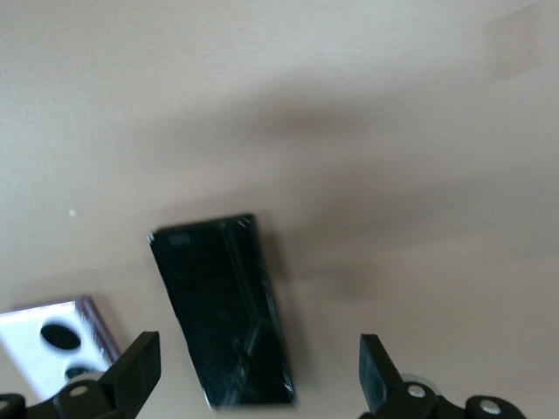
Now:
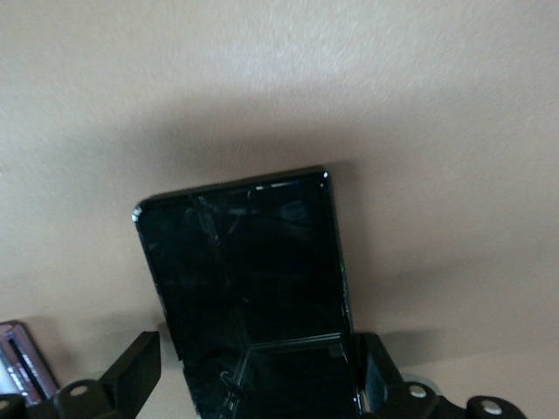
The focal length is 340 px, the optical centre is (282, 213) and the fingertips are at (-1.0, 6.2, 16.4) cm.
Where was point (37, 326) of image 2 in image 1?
[98, 300]
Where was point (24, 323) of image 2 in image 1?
[90, 296]
